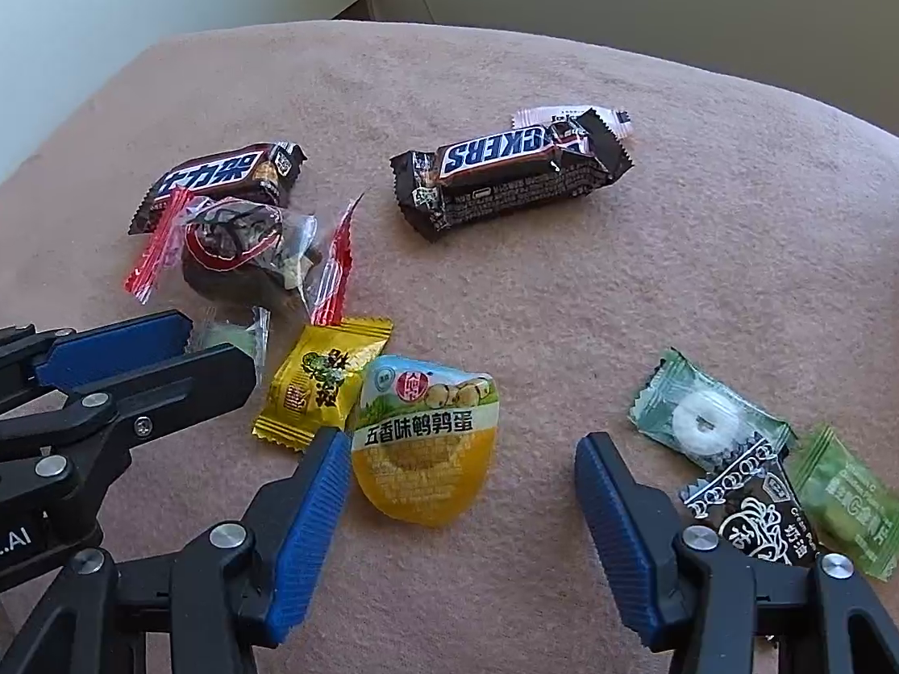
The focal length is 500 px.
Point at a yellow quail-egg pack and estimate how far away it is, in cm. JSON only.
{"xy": [425, 451], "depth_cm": 11.3}
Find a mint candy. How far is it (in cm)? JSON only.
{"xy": [705, 422], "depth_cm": 11.6}
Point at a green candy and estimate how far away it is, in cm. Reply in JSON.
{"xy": [851, 503], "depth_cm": 9.3}
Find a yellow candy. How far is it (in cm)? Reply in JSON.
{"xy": [326, 382], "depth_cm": 13.3}
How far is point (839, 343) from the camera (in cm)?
12.3
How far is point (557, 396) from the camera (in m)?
0.132
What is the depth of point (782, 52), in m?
0.454
